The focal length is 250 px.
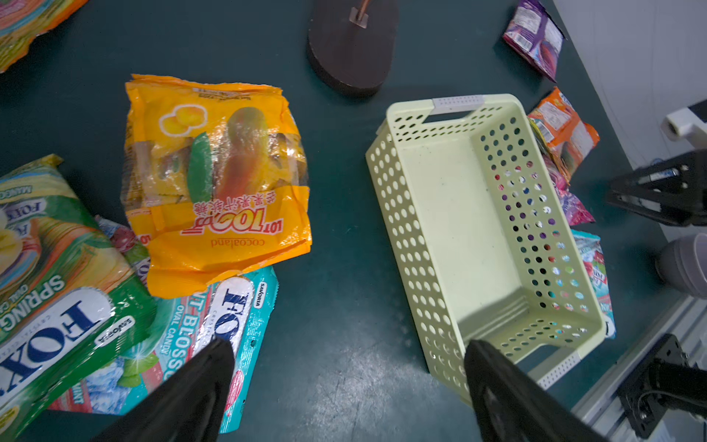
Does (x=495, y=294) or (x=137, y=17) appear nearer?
(x=137, y=17)

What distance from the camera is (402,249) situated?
282 millimetres

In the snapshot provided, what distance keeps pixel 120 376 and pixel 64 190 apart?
141 mm

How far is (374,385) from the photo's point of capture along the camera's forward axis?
26.6cm

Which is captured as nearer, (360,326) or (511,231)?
(360,326)

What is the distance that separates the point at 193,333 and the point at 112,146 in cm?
18.0

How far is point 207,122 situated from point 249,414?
0.243m

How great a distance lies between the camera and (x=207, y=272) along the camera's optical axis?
0.200 meters

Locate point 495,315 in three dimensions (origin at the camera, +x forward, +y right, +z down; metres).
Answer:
(0.331, 0.196, 0.127)

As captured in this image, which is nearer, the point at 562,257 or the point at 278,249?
the point at 278,249

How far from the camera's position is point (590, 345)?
0.882 ft

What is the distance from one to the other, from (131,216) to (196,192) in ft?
0.152

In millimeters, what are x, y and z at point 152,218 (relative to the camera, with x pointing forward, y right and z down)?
(196, -157, 4)

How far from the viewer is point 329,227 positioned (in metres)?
0.285

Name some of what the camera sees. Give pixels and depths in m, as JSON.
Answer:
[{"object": "yellow-orange glossy mango candy bag", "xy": [218, 184], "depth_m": 0.214}]

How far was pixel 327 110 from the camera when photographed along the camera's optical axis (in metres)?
0.316

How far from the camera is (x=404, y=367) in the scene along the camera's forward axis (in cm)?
28.1

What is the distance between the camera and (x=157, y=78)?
212 mm
